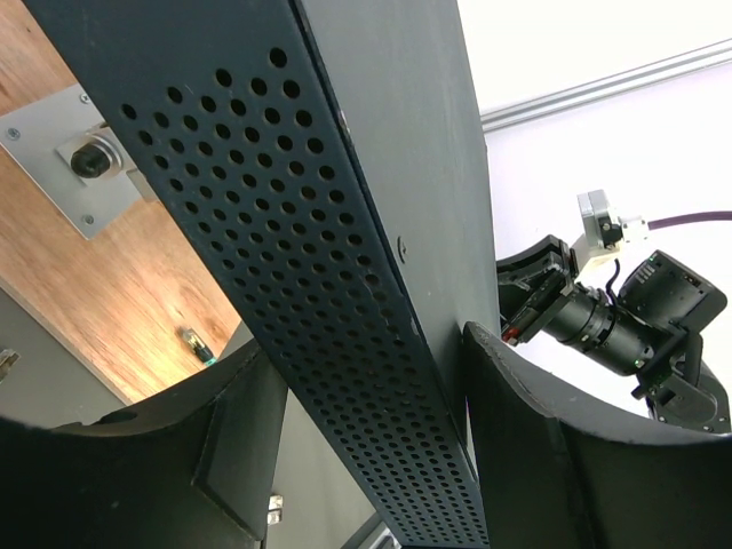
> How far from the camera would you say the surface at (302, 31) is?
0.068 meters.
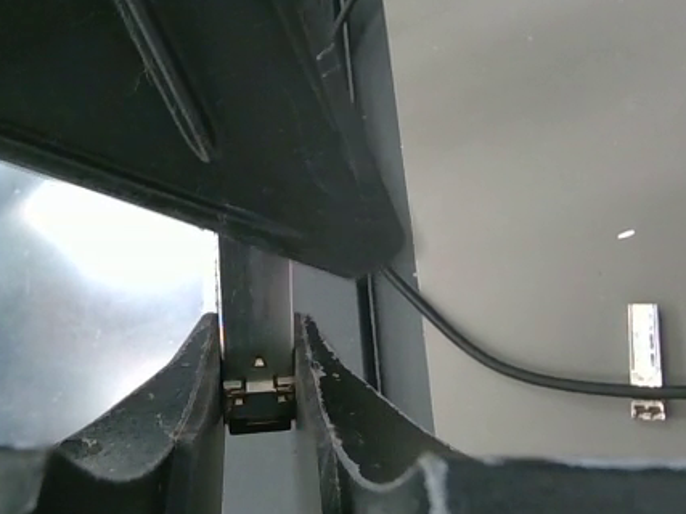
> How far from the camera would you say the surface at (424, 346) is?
0.389 meters.
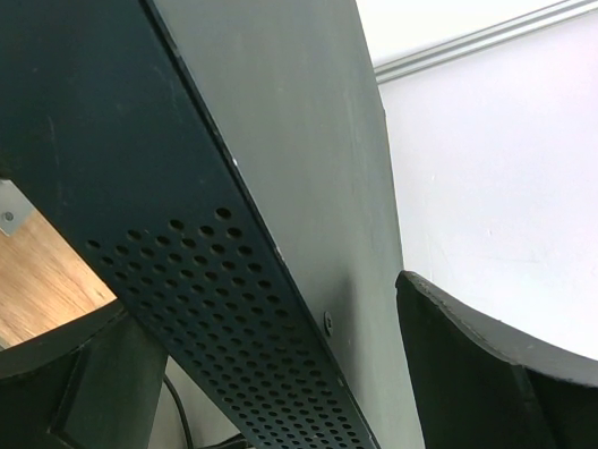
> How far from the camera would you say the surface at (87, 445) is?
0.084 meters.
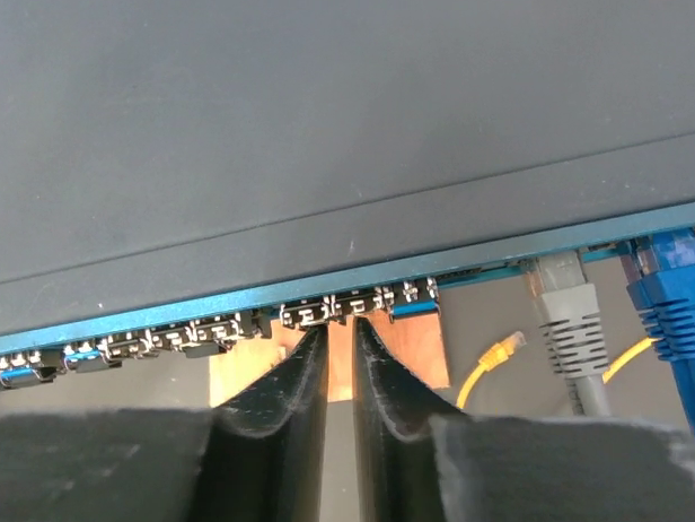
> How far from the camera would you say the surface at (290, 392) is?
0.085 meters.
